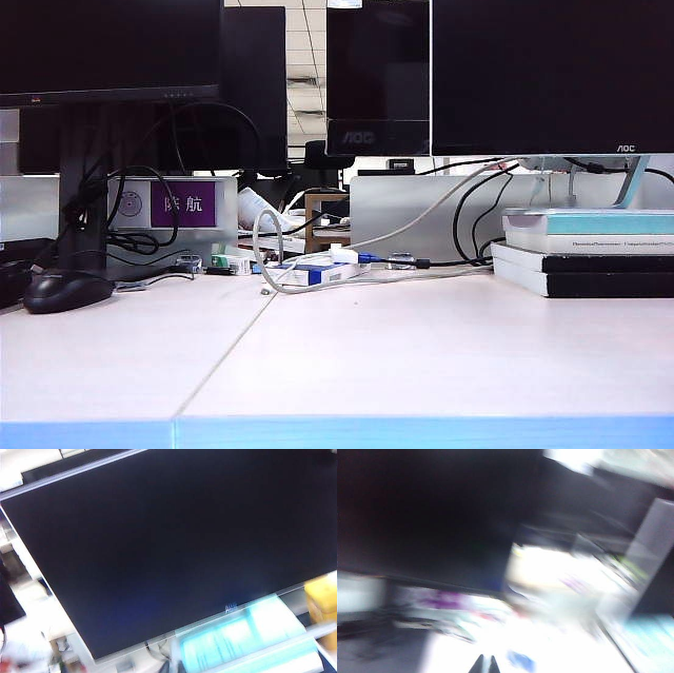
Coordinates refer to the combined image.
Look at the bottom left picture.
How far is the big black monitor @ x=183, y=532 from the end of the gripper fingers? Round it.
36 cm
